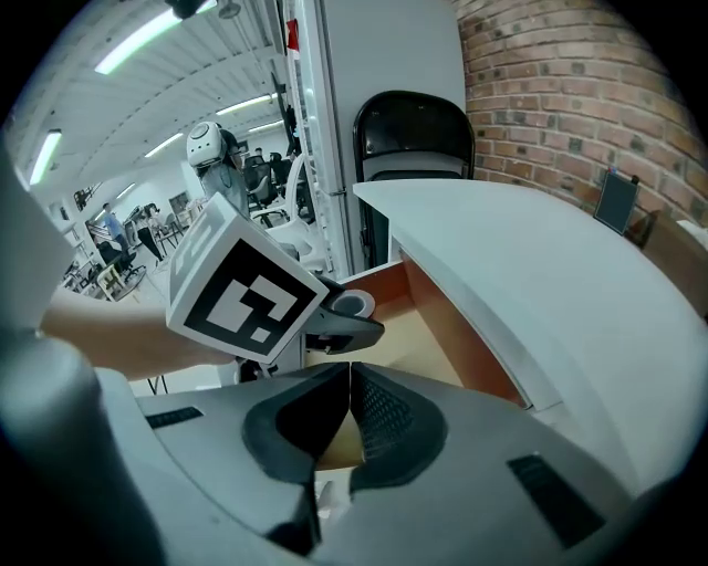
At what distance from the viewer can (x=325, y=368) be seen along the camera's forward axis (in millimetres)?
95

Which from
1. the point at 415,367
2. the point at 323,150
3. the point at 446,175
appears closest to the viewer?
the point at 415,367

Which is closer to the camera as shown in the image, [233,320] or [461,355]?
[233,320]

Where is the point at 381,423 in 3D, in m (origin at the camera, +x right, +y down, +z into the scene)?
(0.014, 0.074, 0.071)

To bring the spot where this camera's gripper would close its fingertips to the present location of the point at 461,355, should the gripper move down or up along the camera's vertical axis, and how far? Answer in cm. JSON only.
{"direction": "down", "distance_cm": 5.2}

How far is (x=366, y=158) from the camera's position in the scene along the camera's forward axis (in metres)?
0.422

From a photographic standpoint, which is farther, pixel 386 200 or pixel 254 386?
pixel 386 200

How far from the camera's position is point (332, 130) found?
39.0cm

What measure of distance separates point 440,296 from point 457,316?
0.037 meters

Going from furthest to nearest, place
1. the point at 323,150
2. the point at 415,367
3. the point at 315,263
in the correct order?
the point at 315,263, the point at 323,150, the point at 415,367

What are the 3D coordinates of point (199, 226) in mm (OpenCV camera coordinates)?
(-84, -30, 71)

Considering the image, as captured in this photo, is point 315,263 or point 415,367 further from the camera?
point 315,263

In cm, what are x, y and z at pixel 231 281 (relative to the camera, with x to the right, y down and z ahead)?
(-5.3, 0.0, 6.4)

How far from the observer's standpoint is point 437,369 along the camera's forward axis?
0.828 ft

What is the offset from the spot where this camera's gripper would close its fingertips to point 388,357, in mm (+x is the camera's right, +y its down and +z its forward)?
(72, 89, 187)

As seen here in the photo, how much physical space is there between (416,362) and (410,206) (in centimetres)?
25.8

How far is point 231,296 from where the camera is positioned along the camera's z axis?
0.066 m

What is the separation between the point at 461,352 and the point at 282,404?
23.5 cm

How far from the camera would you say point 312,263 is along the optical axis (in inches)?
52.53

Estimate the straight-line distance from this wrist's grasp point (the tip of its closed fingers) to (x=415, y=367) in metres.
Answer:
0.223

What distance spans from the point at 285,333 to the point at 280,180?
10.911 feet

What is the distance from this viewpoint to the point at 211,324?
0.212 feet

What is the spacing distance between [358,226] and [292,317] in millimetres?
541

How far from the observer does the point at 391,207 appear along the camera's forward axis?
5.75 inches

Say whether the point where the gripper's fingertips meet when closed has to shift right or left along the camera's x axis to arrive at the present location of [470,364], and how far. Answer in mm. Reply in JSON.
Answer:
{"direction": "right", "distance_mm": 161}

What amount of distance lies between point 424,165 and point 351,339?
60.3 cm

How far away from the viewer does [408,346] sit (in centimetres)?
30.0
